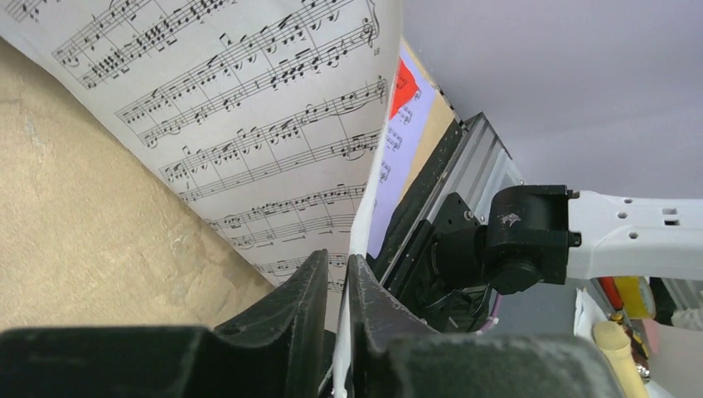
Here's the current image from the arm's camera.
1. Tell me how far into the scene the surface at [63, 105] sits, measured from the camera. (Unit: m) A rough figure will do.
around 0.23 metres
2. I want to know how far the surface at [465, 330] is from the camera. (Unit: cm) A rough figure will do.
around 40 centimetres
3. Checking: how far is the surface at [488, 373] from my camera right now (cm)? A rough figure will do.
around 3 centimetres
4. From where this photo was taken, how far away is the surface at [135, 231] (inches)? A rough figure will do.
around 9 inches
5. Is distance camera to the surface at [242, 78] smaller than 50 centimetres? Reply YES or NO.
YES
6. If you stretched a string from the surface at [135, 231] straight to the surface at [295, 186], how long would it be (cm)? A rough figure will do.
around 11 centimetres
